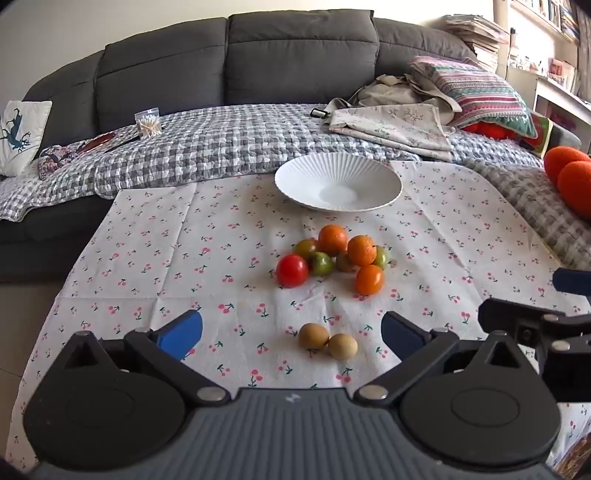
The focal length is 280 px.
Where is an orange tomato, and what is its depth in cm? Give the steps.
Position in the image: (370, 279)
Opposite edges: (369, 264), (369, 294)
Apparent span = 294 - 264 = 30 px
Real span ≈ 3.4 cm
Depth = focal length · real span / apparent span = 280 · 3.4 / 30 = 31.7 cm
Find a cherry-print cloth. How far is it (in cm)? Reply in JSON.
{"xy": [204, 247], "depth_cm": 38.5}
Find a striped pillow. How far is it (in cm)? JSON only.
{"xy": [485, 97], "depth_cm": 58.0}
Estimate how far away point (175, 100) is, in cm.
87.5
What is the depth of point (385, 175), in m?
0.469
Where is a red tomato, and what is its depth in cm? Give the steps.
Position in the image: (292, 267)
Opposite edges: (275, 273), (308, 267)
Apparent span = √((308 - 275)² + (273 - 267)²) = 34 px
Real span ≈ 3.7 cm
Depth = focal length · real span / apparent span = 280 · 3.7 / 34 = 30.5 cm
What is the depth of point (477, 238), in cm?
37.1
